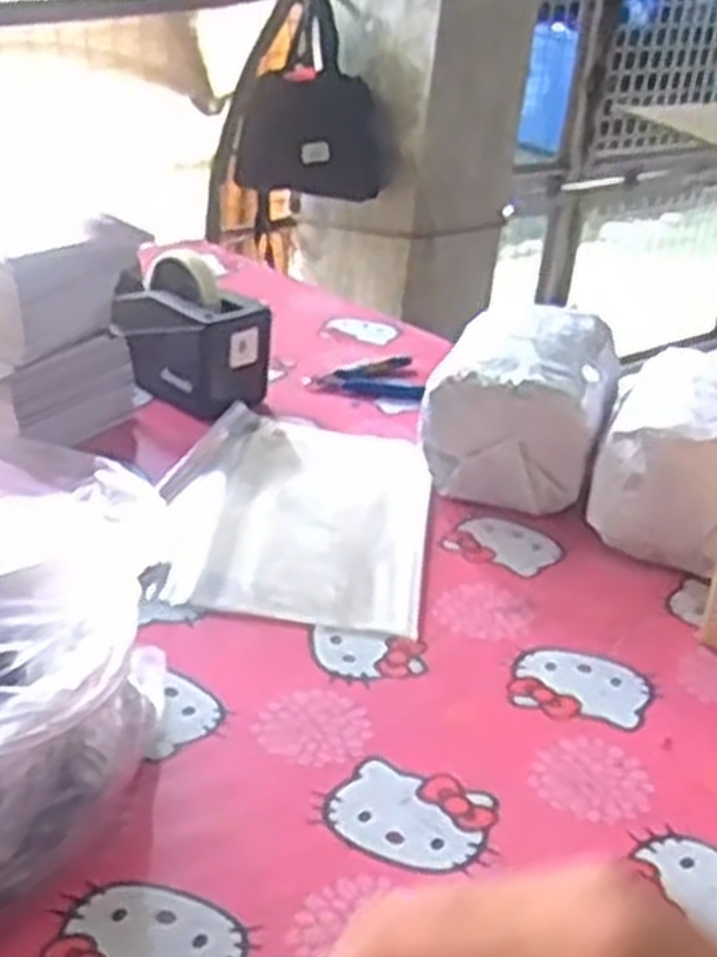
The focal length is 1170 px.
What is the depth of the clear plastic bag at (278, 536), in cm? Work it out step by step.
Opposite edges: (164, 522), (428, 522)
Real size ≈ 19.8 cm
Apparent size = 428 − 164 = 264 px
Distance from the camera = focal length × real size ÷ apparent size = 1170 × 19.8 ÷ 264 = 87.8 cm
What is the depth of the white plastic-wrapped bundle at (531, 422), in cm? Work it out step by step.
Opposite edges: (519, 304), (519, 512)
Real size ≈ 16.5 cm
Apparent size = 512 − 304 = 208 px
Distance from the camera = focal length × real size ÷ apparent size = 1170 × 16.5 ÷ 208 = 92.8 cm
